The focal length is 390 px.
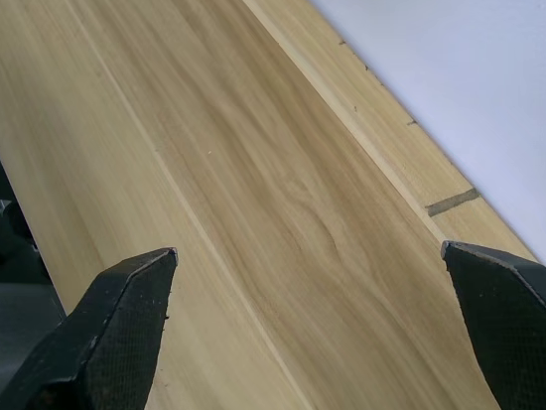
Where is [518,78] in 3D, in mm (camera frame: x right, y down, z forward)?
(153, -78, 239)

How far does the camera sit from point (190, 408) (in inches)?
8.86

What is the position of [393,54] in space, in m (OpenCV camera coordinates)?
(0.101, -0.126, 0.327)

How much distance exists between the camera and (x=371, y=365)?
0.244m

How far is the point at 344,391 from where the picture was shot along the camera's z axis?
236 mm

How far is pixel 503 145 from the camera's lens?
272 mm

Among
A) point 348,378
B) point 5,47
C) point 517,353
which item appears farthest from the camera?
point 5,47

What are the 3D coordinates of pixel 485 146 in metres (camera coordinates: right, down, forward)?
(0.158, -0.043, 0.286)

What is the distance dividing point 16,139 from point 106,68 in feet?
0.289

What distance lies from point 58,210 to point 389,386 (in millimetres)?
248

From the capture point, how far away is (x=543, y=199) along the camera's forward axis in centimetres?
26.3

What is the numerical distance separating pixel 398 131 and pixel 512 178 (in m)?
0.091

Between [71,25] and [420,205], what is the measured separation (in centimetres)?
32.2

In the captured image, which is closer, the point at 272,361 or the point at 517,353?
the point at 517,353

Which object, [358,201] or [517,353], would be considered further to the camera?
[358,201]

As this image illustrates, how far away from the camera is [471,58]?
0.263m

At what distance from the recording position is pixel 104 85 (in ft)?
1.017

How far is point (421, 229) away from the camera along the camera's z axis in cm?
28.3

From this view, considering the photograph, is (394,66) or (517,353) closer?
(517,353)

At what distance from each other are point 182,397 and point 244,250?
3.85 inches

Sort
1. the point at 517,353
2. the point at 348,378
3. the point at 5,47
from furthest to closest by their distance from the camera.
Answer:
the point at 5,47, the point at 348,378, the point at 517,353

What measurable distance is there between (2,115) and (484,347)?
1.119 ft

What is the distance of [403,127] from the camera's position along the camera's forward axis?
1.046ft
